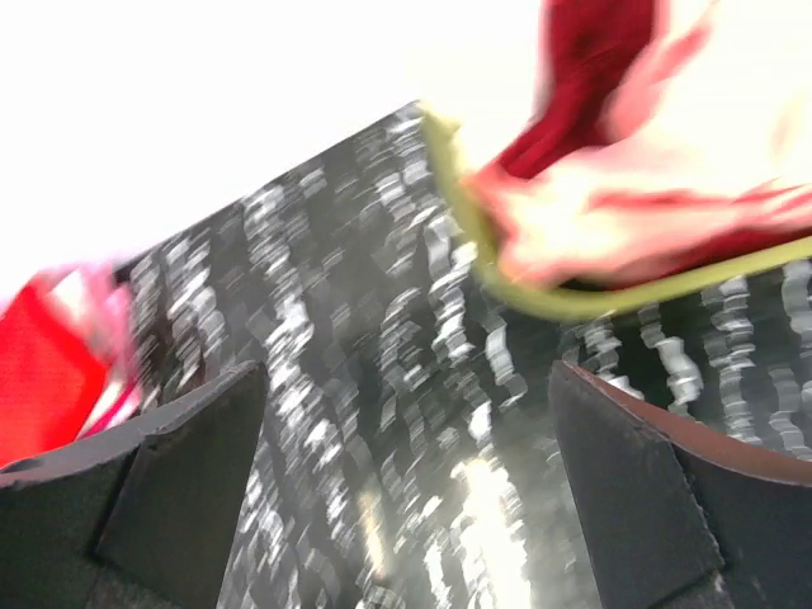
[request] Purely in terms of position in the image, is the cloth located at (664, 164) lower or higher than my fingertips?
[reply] Higher
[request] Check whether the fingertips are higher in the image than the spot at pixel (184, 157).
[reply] No
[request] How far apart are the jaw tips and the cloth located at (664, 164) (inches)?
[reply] Around 8.4 inches
